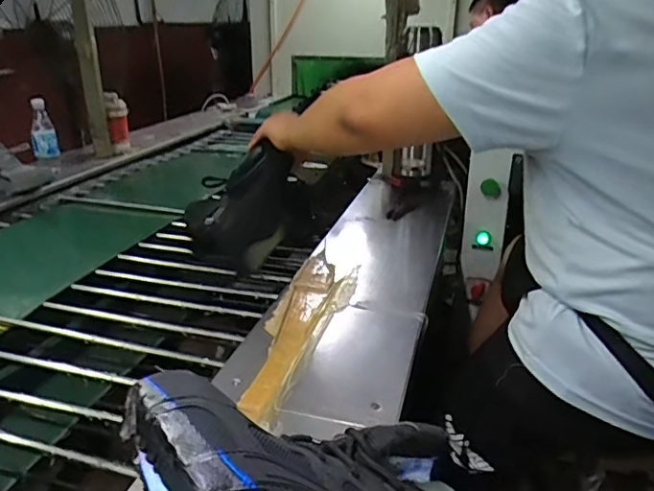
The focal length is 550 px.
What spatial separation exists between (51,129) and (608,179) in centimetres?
144.0

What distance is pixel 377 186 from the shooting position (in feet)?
4.778

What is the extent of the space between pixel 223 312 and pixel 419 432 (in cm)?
63.9

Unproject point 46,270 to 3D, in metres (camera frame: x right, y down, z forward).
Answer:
(-0.659, 0.060, 1.285)

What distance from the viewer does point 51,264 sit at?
1.303 m

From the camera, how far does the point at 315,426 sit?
619 mm

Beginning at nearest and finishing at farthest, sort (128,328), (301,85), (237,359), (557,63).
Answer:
(557,63), (237,359), (128,328), (301,85)

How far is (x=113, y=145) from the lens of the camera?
1731mm

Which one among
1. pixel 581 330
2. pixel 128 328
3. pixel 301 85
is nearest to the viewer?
pixel 581 330

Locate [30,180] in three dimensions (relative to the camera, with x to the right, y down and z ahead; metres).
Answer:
(-0.736, -0.160, 1.355)

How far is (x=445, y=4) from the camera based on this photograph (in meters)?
2.319

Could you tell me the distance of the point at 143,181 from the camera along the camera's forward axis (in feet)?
5.651

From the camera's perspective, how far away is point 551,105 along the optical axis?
0.577m

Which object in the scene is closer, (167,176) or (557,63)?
(557,63)

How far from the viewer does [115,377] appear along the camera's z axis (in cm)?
76.0

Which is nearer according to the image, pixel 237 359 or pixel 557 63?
pixel 557 63

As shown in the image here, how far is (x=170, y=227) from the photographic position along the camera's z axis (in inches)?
49.41

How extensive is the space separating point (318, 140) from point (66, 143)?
1830 mm

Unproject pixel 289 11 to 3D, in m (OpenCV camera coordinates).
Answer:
(-0.183, -1.125, 2.635)

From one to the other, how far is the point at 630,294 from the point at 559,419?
20.2 cm

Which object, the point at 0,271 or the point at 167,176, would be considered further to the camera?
the point at 167,176

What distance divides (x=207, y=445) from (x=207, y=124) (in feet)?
7.130

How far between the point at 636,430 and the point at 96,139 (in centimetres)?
160.7
